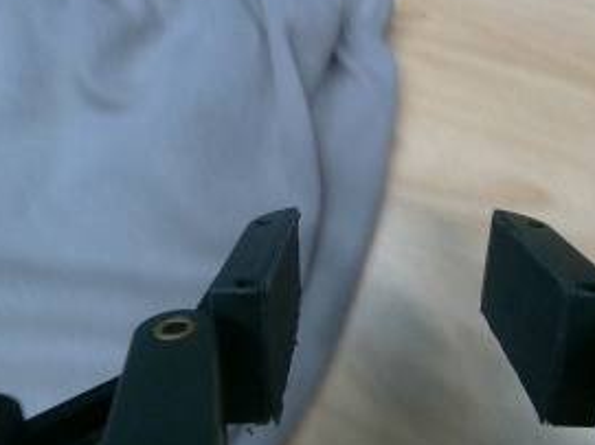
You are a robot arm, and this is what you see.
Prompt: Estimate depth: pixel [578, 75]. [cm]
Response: Maybe 15.9 cm.

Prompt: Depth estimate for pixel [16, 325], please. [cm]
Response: I'd say 11.0 cm.

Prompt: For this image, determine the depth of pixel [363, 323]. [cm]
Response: Its depth is about 12.5 cm.

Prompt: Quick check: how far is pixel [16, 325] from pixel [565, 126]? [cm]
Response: It's about 16.3 cm.

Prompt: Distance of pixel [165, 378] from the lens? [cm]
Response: Estimated at 6.0 cm.

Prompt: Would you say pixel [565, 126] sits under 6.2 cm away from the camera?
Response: nope

